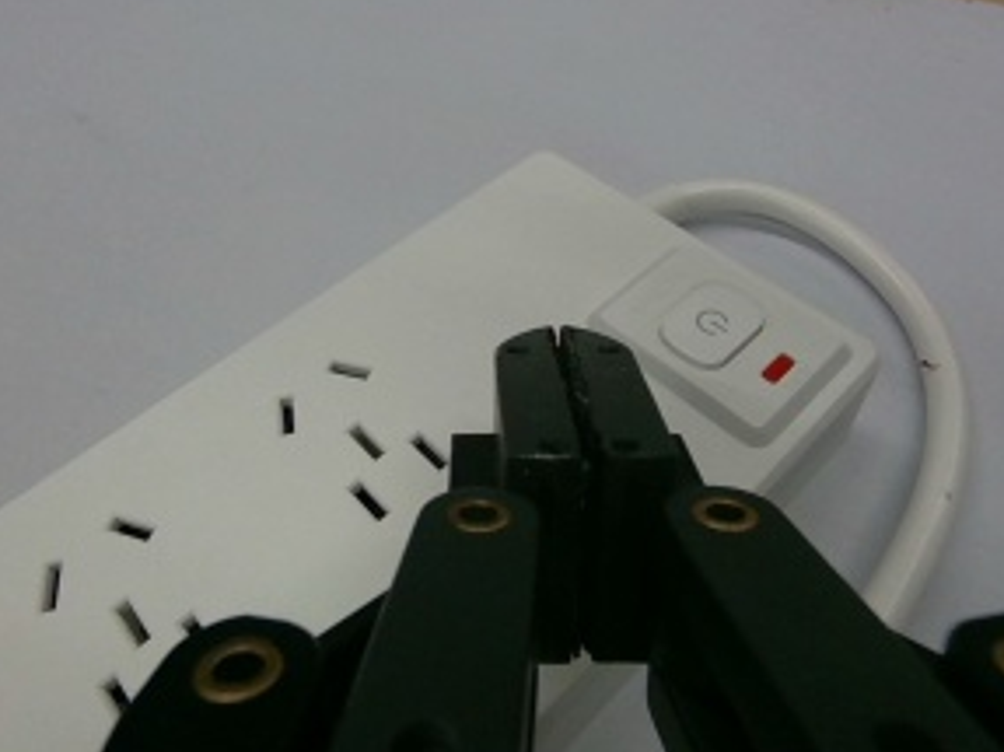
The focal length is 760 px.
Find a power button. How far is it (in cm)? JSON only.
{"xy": [711, 323], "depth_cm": 13.4}
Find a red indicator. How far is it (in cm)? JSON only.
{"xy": [778, 369], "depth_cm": 12.8}
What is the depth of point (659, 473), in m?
0.076
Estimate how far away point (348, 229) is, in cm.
19.4
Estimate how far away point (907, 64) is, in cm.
22.0
